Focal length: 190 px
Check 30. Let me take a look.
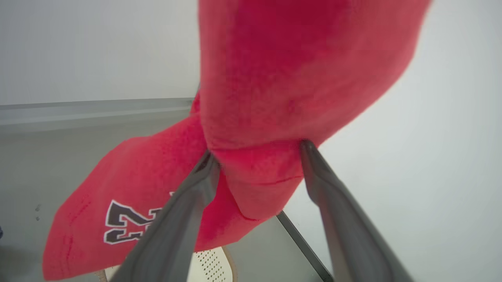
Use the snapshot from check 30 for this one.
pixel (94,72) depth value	60.5 cm
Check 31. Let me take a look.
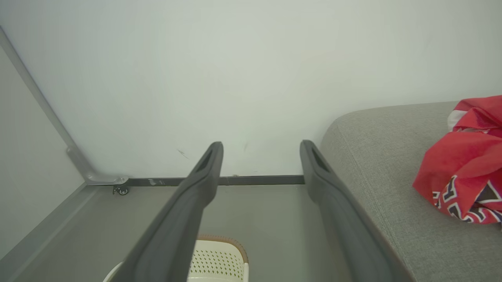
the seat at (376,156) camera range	33.1 cm
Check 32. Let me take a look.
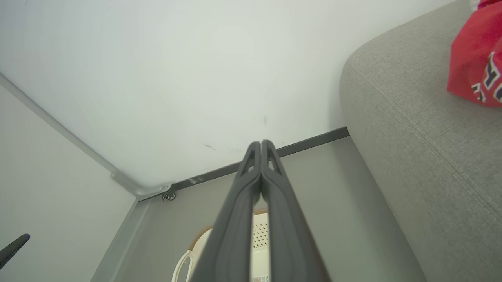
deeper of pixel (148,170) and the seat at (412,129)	pixel (148,170)
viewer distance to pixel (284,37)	50.3 cm
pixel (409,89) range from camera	26.4 cm
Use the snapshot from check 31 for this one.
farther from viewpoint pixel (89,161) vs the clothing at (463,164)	pixel (89,161)
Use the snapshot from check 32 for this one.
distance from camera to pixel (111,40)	53.6 cm
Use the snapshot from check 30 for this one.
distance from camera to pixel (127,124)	80.2 cm
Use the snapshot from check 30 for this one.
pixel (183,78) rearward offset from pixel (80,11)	32.7 cm
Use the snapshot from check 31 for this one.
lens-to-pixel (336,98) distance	55.4 cm
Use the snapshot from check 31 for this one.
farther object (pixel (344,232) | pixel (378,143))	pixel (378,143)
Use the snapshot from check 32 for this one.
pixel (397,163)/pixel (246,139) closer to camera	pixel (397,163)
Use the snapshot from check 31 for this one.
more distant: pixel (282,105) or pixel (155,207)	pixel (155,207)
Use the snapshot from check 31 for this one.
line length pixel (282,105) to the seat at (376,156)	31.7 cm
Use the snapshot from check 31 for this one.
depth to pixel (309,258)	52.8 cm
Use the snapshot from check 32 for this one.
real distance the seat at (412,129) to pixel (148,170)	97.5 cm
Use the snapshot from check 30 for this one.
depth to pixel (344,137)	53.6 cm
